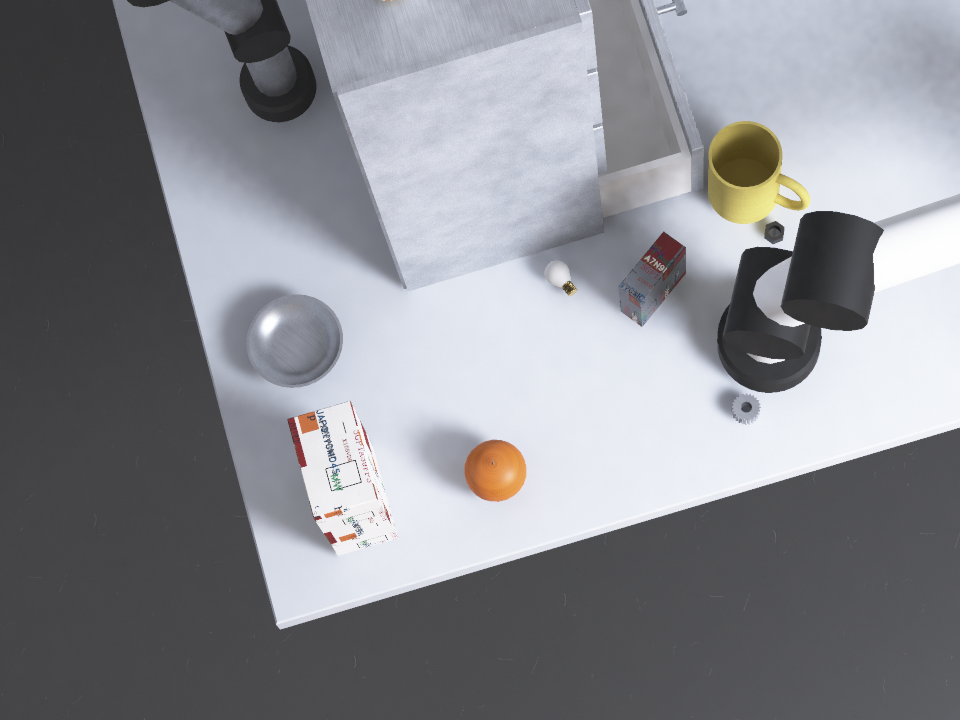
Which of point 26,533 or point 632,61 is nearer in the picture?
point 632,61

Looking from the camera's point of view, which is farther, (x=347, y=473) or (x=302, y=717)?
(x=302, y=717)

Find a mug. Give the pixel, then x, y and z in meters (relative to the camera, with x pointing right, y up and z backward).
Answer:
(749, 174), at (0.276, 0.190, -2.538)

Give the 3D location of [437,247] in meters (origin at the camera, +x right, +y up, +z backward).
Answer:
(-0.042, 0.111, -2.440)

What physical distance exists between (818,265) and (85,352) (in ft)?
4.846

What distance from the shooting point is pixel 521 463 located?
243.1 centimetres

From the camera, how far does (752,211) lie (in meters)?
2.493

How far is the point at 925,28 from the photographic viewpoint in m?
2.572

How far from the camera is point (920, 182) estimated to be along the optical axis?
2.524 meters

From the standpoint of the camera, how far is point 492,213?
239.5 cm

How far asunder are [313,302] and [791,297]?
0.549 meters

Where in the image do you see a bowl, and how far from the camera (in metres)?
(294, 341), 2.528 metres

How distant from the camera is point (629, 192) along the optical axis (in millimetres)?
2486

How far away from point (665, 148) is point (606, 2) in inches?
6.91

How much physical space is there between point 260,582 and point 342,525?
95.9cm

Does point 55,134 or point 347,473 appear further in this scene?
point 55,134

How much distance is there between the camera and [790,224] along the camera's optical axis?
2.523 meters

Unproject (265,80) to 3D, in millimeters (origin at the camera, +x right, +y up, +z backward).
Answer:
(-219, 286, -2533)

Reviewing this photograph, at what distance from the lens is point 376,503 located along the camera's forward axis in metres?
2.315
